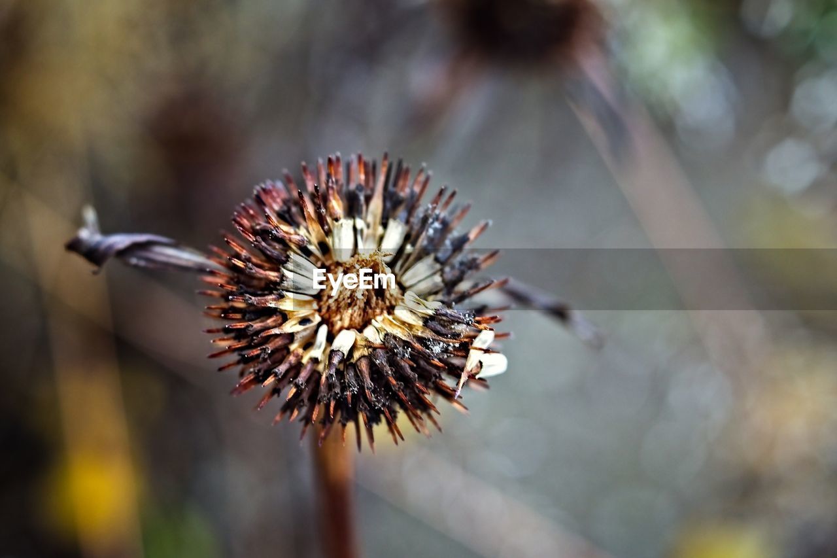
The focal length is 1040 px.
To pick up the dried flower head at pixel (342, 322), how wide is it across? [centimetres] about 3.1 cm
So how far away from us is the dried flower head at pixel (342, 322) in this picture? [centimetres] about 11.0 cm
I need the actual distance from the flower center disc at pixel (358, 297) to the dried flower head at pixel (342, 322), not the on-screen one. [centimetres] about 0.3 cm
